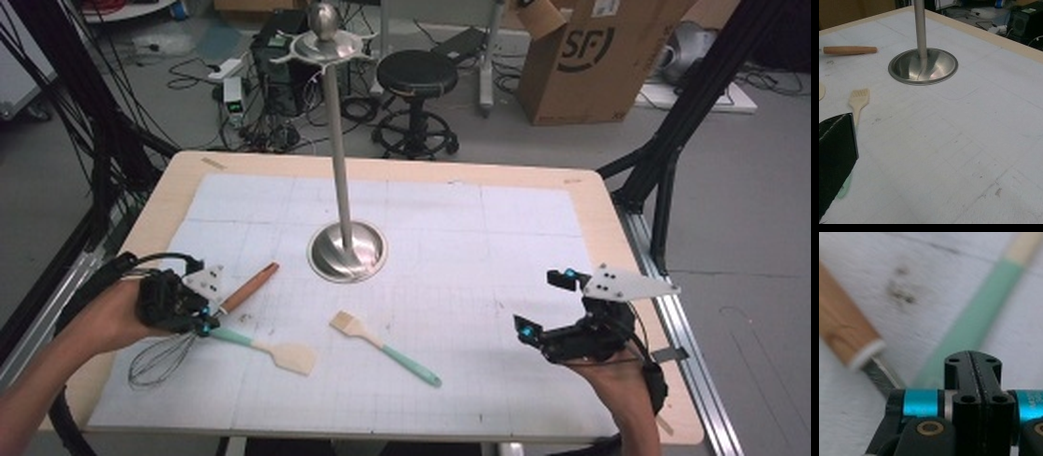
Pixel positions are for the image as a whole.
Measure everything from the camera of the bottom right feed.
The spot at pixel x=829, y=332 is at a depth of 13.7 centimetres.
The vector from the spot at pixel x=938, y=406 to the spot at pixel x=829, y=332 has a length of 7.8 centimetres.
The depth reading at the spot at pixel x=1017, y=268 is 14.5 centimetres.
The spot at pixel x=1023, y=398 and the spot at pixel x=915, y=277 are 9.1 centimetres apart.
